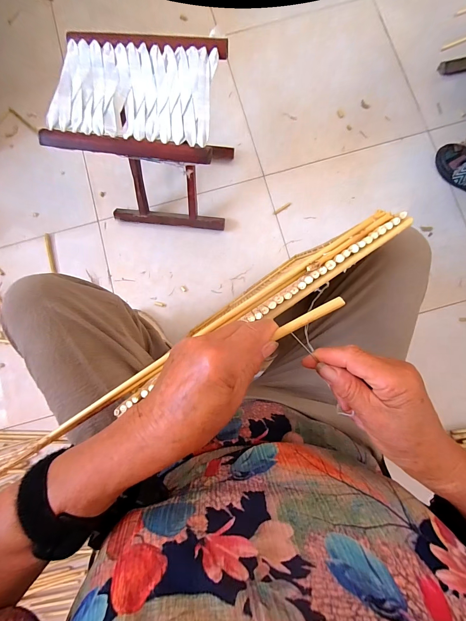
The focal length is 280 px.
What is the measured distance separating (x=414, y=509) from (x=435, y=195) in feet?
2.698

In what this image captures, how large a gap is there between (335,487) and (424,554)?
0.061 meters

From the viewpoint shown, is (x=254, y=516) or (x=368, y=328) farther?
(x=368, y=328)

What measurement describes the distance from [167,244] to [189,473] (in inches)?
24.58

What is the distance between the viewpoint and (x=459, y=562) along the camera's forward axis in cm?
17.3

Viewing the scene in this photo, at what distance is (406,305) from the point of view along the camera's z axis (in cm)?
36.1

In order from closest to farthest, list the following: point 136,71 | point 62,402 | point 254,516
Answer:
point 254,516 < point 62,402 < point 136,71

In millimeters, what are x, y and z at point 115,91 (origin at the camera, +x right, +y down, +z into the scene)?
(-214, -400, 518)

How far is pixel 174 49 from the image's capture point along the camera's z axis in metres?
0.513

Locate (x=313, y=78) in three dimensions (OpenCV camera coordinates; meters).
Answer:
(0.232, -0.667, 0.818)

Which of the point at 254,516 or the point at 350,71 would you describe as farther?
the point at 350,71

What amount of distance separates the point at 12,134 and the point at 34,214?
244mm

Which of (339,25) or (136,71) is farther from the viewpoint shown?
(339,25)

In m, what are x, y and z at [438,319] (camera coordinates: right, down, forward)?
(0.536, 0.023, 0.741)

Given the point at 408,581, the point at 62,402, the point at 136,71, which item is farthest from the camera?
the point at 136,71

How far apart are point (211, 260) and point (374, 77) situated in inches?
27.38

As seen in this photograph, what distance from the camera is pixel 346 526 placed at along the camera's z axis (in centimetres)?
19.0

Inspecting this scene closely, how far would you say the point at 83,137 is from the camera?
19.74 inches

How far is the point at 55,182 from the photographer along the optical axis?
0.809 meters

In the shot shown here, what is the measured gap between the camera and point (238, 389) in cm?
20.6

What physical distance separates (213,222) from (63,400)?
0.563 m

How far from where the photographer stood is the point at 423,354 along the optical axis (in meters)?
0.731

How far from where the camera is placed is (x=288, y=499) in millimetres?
210
